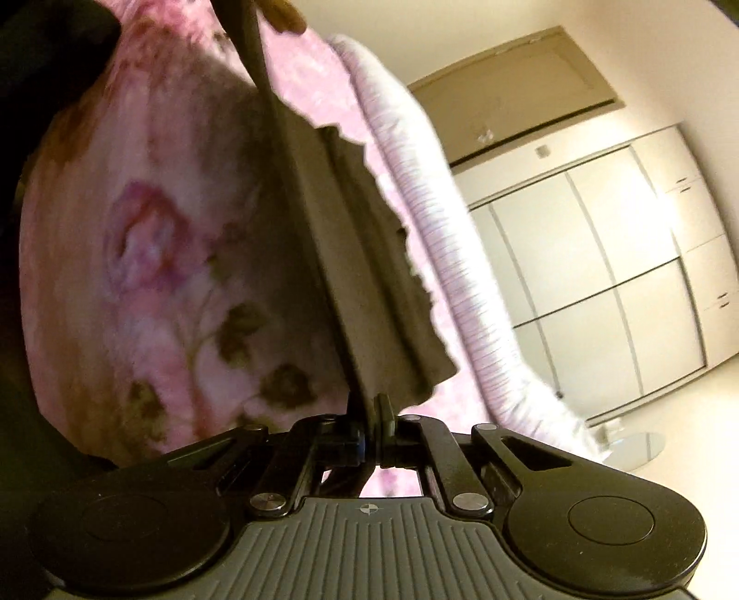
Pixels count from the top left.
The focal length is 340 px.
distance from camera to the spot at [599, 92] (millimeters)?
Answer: 1849 millimeters
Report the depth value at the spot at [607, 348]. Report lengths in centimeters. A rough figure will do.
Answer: 199 centimeters
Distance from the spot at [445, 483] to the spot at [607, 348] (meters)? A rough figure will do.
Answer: 2.50 meters
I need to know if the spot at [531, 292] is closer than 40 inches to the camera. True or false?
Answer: false
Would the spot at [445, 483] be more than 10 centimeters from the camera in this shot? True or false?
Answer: false
